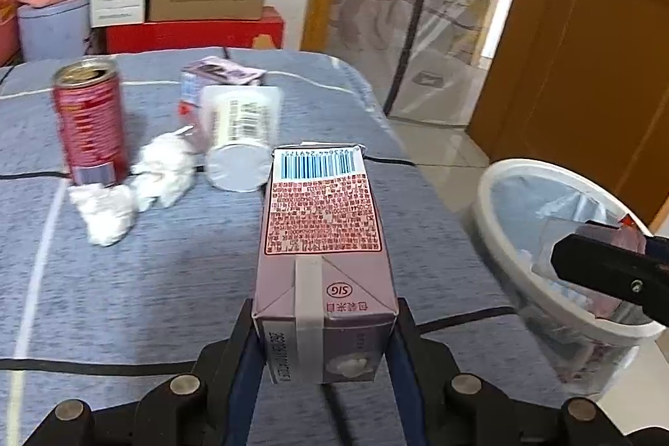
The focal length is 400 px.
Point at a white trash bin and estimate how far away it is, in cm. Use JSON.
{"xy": [587, 349], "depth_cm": 23.9}
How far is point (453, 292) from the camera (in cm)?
23.5
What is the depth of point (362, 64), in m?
1.381
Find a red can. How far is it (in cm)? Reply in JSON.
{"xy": [87, 87], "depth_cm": 20.7}
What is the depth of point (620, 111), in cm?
74.9
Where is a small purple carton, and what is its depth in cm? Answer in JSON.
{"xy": [326, 308], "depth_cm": 9.5}
